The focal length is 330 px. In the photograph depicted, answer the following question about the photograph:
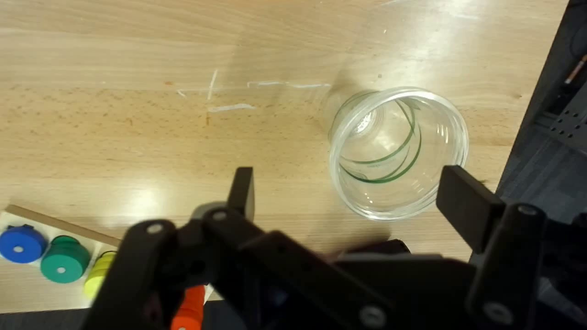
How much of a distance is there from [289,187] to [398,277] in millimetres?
265

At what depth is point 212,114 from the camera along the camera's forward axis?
306mm

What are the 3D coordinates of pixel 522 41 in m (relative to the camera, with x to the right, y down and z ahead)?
(0.218, -0.116, 0.323)

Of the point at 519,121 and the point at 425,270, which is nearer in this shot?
the point at 425,270

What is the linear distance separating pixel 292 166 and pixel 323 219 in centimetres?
7.7

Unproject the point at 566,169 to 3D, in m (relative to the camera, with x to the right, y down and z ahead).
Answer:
(1.194, 0.036, 1.481)

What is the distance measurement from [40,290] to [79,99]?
22.4 centimetres

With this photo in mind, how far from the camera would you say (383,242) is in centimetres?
39.3

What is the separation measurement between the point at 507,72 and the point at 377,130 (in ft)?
0.470

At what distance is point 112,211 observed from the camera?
0.332m

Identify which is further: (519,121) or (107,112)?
(519,121)

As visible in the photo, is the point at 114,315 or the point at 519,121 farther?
the point at 519,121

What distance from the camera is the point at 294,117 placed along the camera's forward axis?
0.320 metres

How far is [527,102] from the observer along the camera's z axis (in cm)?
35.3

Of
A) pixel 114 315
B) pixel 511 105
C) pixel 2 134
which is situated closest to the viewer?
pixel 114 315

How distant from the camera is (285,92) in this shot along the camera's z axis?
0.308 meters

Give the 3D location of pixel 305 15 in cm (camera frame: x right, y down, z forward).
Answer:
(0.8, -12.3, 28.3)

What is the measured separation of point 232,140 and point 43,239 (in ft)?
0.661

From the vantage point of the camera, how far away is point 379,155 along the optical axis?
33.9 cm

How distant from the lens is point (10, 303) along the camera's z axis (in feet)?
1.177

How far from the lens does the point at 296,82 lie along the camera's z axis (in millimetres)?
306

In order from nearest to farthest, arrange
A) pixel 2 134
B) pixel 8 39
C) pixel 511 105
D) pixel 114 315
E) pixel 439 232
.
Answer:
pixel 114 315
pixel 8 39
pixel 2 134
pixel 511 105
pixel 439 232

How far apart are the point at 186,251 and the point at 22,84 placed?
0.266m
